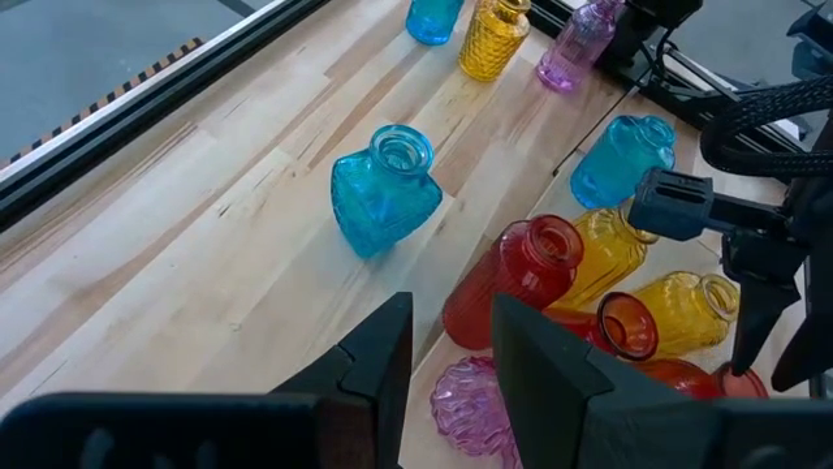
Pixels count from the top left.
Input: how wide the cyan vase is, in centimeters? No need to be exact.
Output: 8 centimeters
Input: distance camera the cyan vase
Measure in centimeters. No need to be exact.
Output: 31 centimeters
